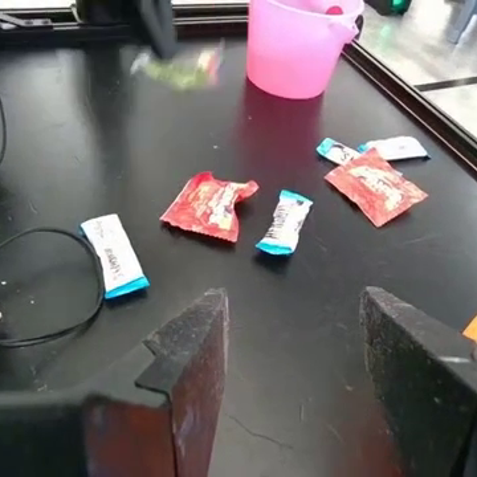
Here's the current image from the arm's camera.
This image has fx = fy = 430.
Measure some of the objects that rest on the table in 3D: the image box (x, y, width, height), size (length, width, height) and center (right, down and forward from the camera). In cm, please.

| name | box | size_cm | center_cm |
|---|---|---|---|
| blue and white candy packet | [256, 189, 57, 67] | [8.4, 3.1, 1.7] | [4.5, -1.3, 40.3] |

